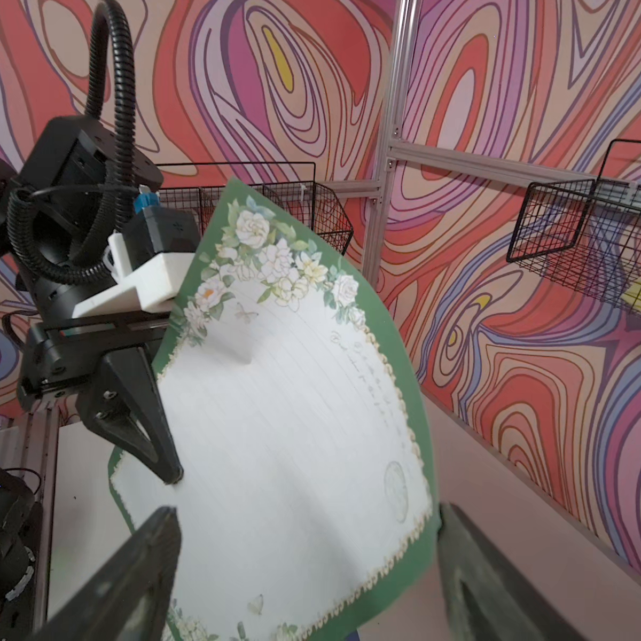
aim check on the green-bordered stationery paper sheet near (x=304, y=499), tolerance 1 inch
nope

How far ahead of the fingertips is the green-bordered stationery paper sheet, measured along the gripper's pointing direction?
2.1 inches

